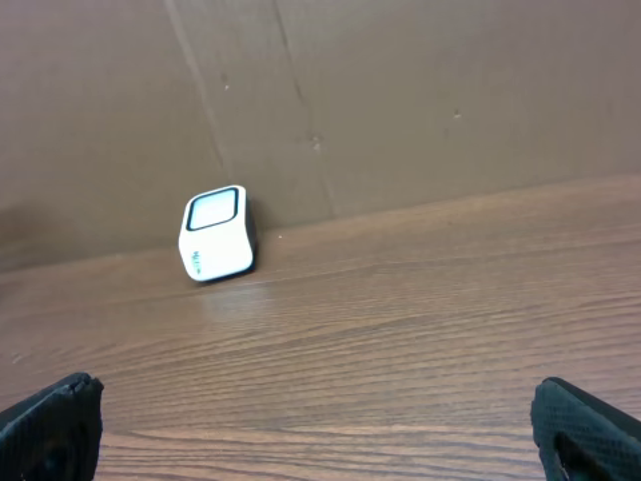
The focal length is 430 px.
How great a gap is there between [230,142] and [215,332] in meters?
0.293

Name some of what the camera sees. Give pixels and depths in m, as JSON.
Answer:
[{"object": "scanner", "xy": [217, 233], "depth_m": 0.545}, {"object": "brown cardboard wall", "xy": [437, 94], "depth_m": 0.538}]

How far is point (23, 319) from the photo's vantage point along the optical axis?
0.631 metres

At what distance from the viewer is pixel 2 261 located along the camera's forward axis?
2.858 ft

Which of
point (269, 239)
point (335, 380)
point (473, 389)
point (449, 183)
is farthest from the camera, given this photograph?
point (269, 239)

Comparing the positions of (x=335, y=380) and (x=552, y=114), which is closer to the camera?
(x=335, y=380)

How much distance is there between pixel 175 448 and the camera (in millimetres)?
338

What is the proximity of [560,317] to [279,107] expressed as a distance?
42.6 cm

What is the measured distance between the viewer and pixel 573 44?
1.573 ft

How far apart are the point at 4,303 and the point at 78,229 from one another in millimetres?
165

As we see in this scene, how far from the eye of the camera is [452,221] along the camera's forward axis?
0.545 meters

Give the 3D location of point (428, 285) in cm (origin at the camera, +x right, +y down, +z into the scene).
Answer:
(10.9, 4.5, 43.7)

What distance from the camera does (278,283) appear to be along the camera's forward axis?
0.522 meters

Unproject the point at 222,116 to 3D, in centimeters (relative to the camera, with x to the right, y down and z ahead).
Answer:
(-13.9, -17.6, 61.7)

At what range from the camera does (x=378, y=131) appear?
57.8 centimetres

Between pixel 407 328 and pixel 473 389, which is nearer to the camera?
pixel 473 389

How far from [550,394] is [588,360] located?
269 millimetres

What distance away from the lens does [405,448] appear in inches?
11.24
